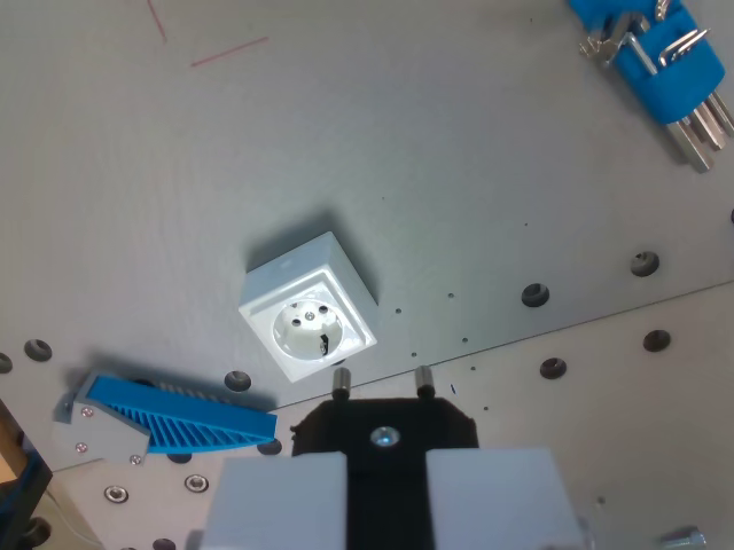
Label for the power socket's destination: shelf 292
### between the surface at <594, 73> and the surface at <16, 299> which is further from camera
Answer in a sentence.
Ranking the surface at <594, 73> and the surface at <16, 299> by depth, the farther comes out as the surface at <16, 299>.

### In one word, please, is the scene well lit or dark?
Lit

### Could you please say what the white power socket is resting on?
The white power socket is resting on a flat grey table.

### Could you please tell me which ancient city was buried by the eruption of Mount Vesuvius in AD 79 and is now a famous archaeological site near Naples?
Pompeii was buried by the eruption of Mount Vesuvius in AD 79.

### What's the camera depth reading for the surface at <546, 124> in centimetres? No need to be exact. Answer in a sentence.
Measured from the camera, the surface at <546, 124> is 40cm away.

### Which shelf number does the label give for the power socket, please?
The label says the power socket should go on shelf 292.

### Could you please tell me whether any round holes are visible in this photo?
Yes, there are several.

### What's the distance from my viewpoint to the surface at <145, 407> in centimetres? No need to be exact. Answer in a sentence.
The range from the camera to the surface at <145, 407> is 46cm.

